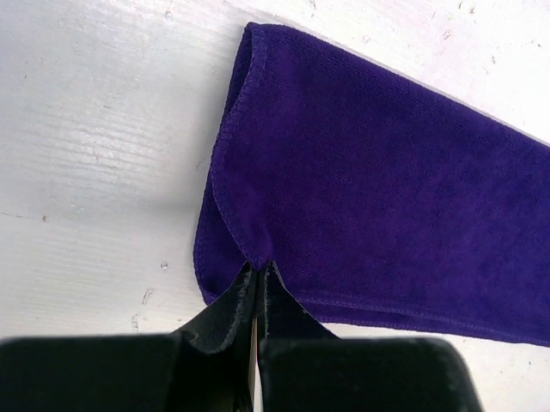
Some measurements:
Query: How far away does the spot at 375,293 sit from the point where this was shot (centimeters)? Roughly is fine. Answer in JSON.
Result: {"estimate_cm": 21}
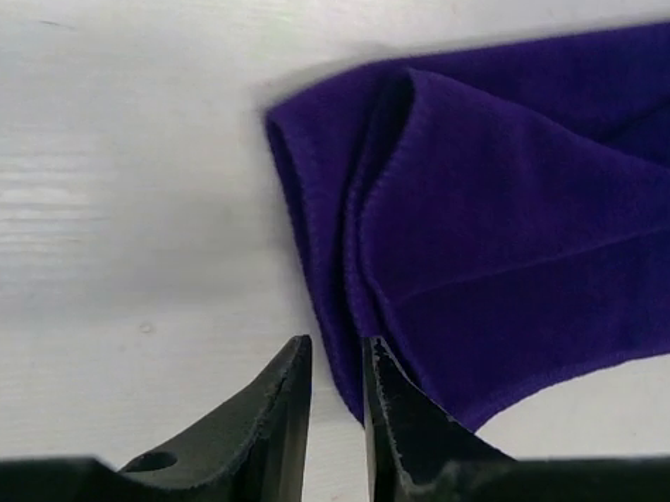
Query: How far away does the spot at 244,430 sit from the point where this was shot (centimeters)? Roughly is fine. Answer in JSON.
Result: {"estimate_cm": 9}
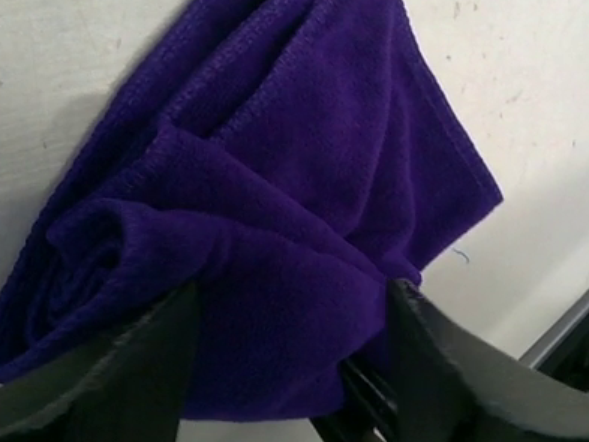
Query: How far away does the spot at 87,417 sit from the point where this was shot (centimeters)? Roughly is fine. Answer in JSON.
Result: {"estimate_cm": 8}
